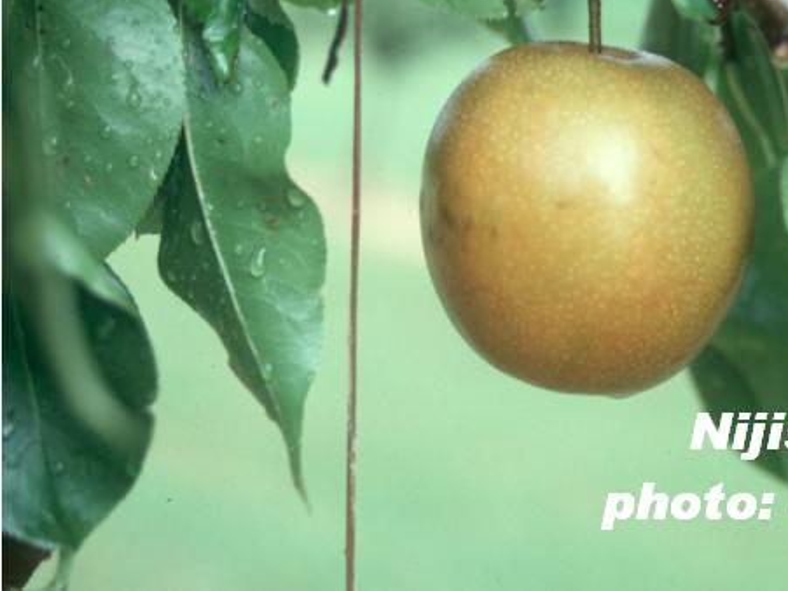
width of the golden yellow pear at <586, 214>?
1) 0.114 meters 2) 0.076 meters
2
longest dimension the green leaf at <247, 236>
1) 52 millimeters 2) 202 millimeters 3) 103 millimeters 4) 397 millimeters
3
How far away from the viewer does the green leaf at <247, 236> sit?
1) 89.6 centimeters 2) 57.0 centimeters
2
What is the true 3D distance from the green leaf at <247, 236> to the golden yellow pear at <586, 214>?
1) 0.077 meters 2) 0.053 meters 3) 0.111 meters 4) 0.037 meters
1
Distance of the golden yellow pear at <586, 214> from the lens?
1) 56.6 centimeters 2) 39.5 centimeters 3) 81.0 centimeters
1
